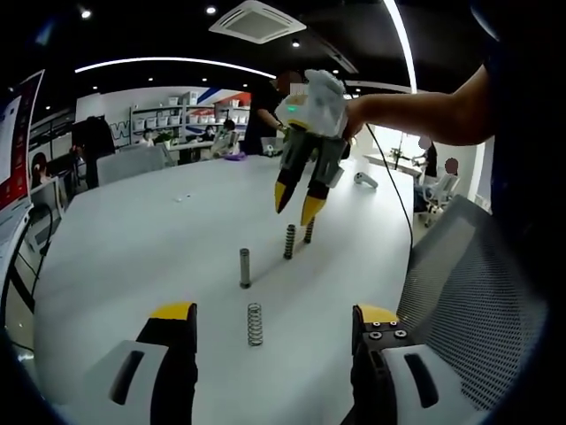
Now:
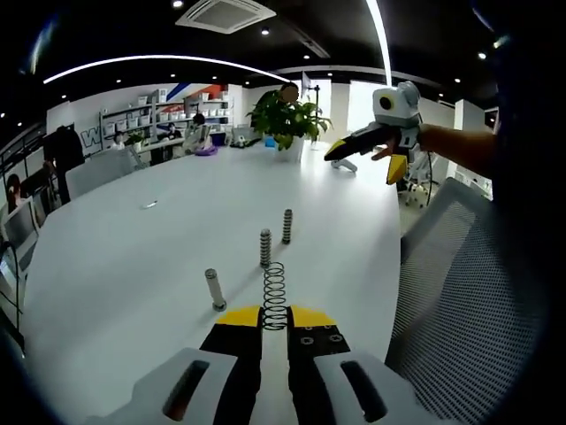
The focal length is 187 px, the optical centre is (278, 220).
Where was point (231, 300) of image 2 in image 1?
[254, 282]
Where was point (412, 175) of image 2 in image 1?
[433, 196]
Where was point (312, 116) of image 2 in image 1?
hidden
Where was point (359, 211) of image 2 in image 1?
[375, 222]
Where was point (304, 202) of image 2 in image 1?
[327, 210]
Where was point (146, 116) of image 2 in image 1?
[176, 116]
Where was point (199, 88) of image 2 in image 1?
[229, 95]
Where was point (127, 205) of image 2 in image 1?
[159, 197]
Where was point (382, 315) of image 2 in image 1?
[385, 309]
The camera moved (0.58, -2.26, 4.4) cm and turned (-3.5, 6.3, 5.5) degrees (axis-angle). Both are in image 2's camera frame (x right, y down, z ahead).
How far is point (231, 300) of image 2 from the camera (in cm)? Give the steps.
Same point in image 1: (254, 282)
Lens distortion: too large to triangulate
Depth ~ 21.1 cm
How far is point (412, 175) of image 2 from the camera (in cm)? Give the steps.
Same point in image 1: (433, 196)
Lens distortion: too large to triangulate
Depth ~ 229.9 cm
